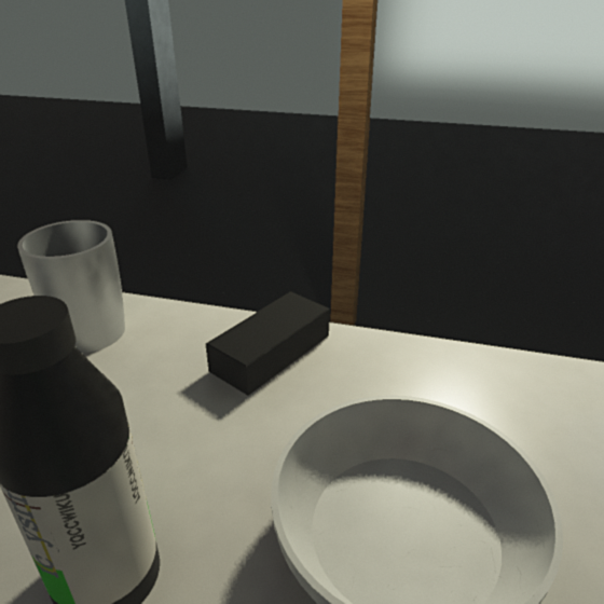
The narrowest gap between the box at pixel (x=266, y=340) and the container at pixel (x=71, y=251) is 9 cm.
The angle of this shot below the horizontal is 32°.
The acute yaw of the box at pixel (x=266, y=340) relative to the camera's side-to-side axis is 50°.
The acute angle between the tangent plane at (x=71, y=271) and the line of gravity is 1°.
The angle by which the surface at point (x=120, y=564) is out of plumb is 0°.
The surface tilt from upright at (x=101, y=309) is 3°.
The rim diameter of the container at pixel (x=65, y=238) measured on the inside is 6 cm.
